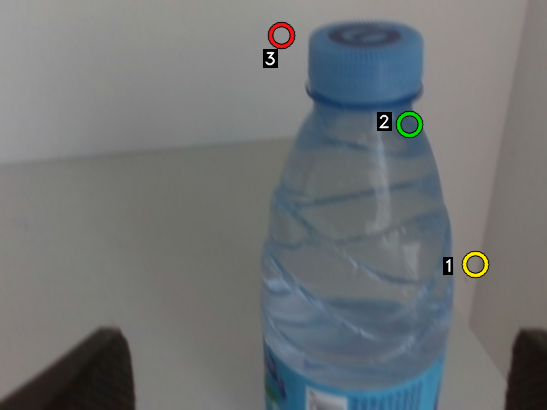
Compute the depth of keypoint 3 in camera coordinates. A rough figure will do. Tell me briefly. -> The depth is 18 inches.
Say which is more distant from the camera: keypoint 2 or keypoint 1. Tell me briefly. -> Keypoint 1 is the farther one.
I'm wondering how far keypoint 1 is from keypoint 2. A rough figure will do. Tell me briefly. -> Roughly 19 inches in a straight line.
